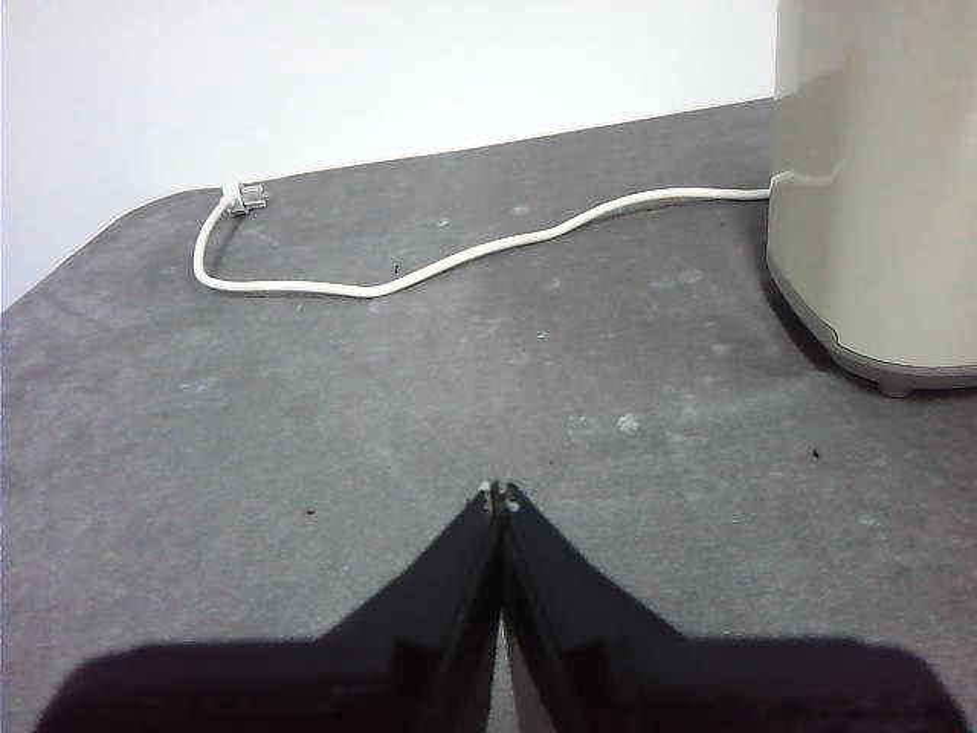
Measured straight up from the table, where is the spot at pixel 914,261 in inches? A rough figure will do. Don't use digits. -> three inches
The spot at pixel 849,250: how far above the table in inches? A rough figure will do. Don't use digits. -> three inches
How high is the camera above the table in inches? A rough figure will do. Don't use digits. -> eight inches
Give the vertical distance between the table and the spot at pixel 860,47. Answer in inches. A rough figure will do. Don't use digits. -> six inches
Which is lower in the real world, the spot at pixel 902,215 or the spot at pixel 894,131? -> the spot at pixel 902,215
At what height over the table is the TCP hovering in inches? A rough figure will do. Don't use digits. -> four inches
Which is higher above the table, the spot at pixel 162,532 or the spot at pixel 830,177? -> the spot at pixel 830,177
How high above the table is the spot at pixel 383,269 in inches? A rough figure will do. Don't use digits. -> zero inches
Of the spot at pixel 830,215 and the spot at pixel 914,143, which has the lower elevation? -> the spot at pixel 830,215
